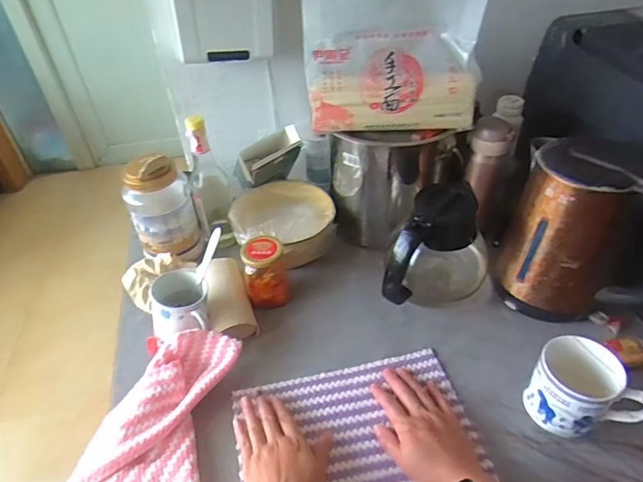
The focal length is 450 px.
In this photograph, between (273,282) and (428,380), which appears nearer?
(428,380)

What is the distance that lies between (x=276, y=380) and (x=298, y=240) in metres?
0.216

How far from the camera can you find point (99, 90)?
1922 millimetres

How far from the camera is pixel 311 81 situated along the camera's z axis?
2.097 feet

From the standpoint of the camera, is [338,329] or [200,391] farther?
[338,329]

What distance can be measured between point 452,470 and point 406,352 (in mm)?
185

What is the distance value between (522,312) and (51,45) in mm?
1960

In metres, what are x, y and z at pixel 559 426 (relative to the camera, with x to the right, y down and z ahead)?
(0.279, 0.219, 0.526)

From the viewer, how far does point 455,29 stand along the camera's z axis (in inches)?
23.24

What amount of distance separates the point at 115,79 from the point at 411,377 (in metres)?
1.883

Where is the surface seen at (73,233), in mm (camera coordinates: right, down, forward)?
(-1026, -32, 1812)

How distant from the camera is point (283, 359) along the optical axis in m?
0.639

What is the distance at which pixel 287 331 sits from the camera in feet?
2.223

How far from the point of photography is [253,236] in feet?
2.291

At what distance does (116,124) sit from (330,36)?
171.9 cm

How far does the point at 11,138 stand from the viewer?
74.25 inches

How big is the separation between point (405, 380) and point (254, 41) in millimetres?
588

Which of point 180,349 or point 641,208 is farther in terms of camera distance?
point 180,349

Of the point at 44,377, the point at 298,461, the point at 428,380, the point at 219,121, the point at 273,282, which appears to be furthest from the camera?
the point at 44,377

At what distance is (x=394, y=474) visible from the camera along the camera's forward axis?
516 mm

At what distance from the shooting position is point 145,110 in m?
2.019

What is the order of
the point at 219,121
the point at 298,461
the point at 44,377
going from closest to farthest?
1. the point at 298,461
2. the point at 219,121
3. the point at 44,377

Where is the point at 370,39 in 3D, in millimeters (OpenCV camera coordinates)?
(65, -270, 608)
